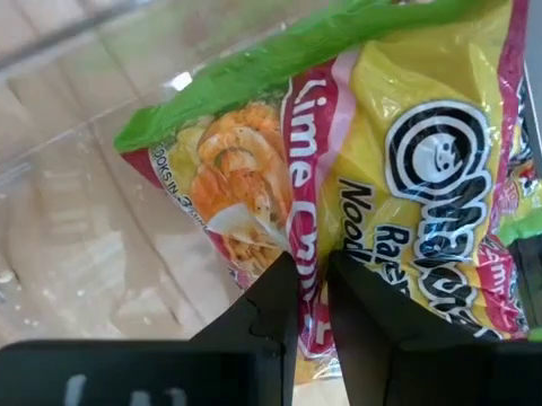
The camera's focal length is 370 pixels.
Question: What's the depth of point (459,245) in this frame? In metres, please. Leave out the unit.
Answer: 0.092

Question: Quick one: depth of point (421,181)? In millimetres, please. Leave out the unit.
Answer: 84

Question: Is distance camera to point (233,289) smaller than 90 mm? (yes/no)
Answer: No

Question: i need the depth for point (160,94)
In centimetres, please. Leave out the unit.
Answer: 14.5

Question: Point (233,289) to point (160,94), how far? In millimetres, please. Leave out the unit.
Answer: 92

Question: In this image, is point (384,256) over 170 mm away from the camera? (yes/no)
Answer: No

